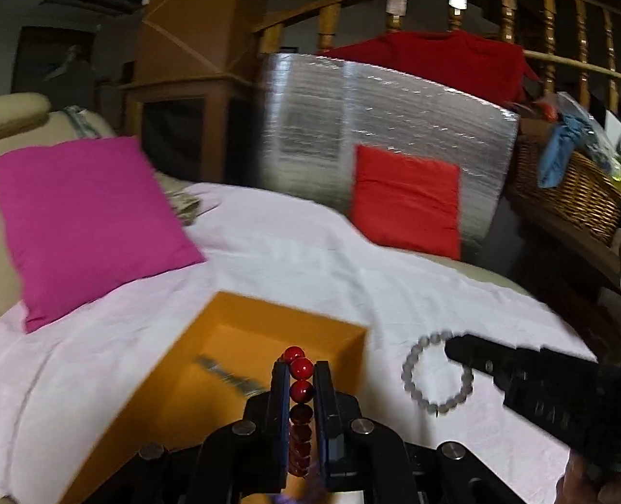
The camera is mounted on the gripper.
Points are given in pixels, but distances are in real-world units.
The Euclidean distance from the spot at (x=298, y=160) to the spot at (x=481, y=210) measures 765 mm.
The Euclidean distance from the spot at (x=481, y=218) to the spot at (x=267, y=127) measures 929 mm.
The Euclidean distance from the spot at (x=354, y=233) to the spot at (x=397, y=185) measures 333 mm.
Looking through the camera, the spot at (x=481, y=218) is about 1087 mm away.
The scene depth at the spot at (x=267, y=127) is 1078 mm.
